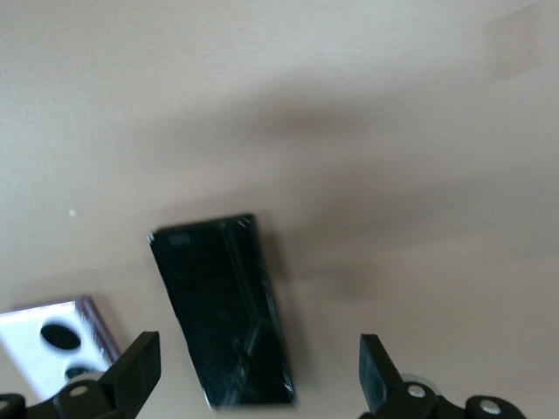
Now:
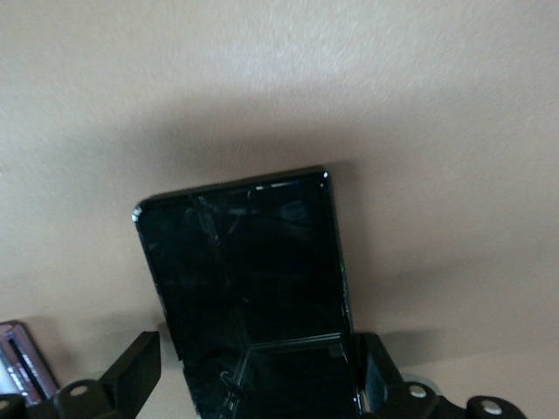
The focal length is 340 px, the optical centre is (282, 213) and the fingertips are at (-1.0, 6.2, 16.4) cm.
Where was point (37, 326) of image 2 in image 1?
[98, 300]
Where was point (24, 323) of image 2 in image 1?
[90, 296]
